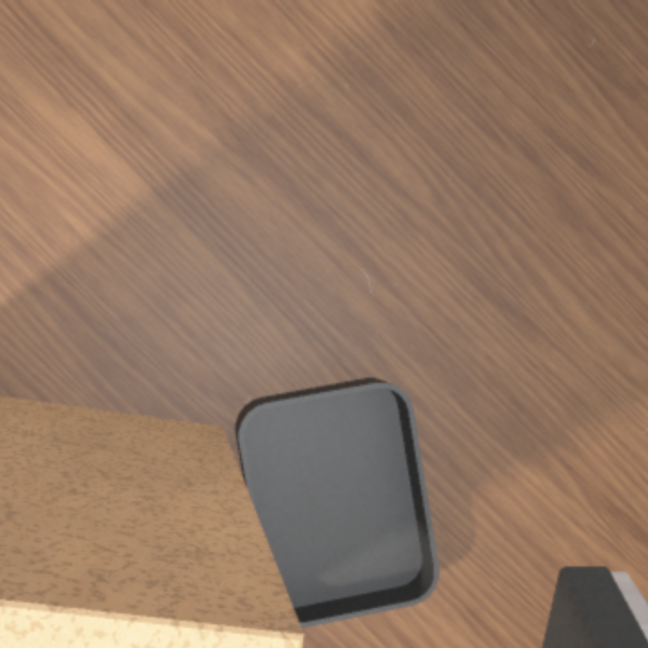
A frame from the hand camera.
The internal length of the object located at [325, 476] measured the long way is 89 mm.
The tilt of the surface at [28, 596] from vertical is 2 deg.
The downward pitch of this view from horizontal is 80 deg.
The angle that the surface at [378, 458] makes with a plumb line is 90 deg.
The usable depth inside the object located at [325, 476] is 18 mm.
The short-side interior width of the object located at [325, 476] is 68 mm.
